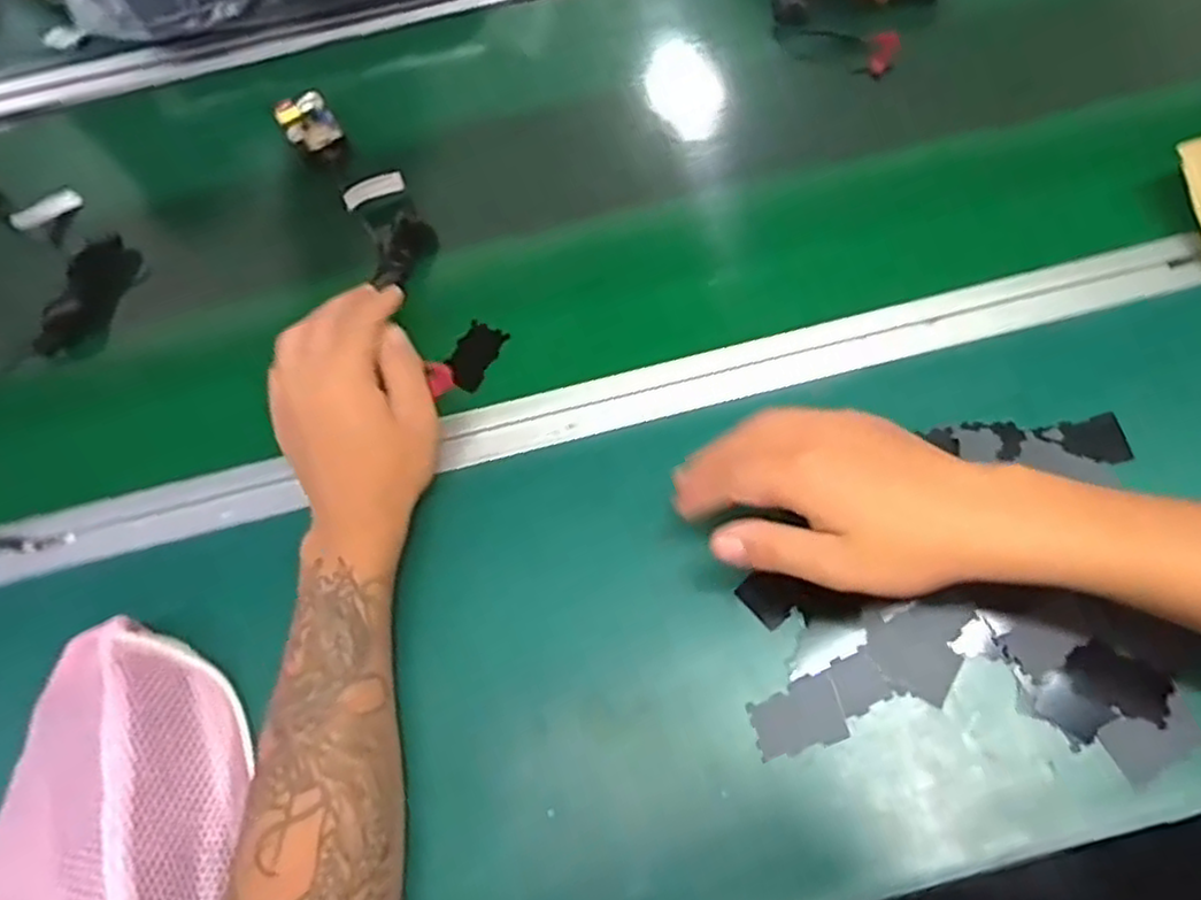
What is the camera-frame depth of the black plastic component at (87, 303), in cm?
61.9
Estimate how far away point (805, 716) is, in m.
0.442
